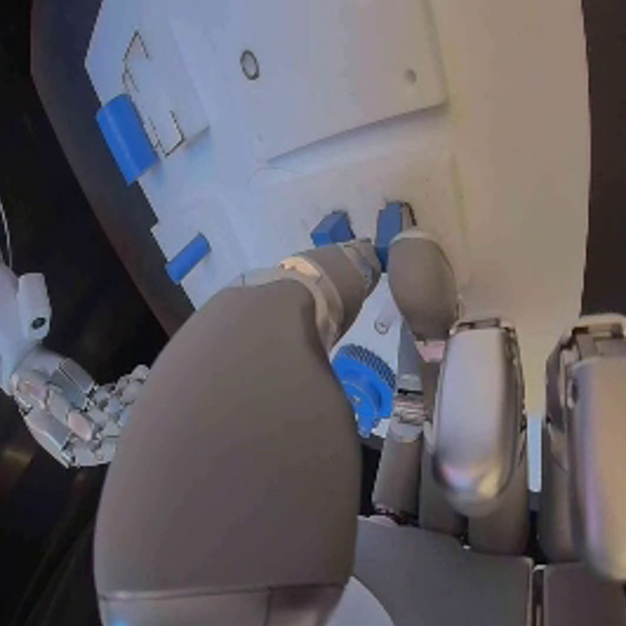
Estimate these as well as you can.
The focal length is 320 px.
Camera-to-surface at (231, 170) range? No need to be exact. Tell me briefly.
Roughly 213 mm.
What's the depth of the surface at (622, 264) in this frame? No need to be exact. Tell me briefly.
Maybe 87 mm.
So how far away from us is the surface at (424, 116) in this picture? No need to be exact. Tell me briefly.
114 mm from the camera.
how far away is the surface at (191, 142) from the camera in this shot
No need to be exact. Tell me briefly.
225 mm, roughly.
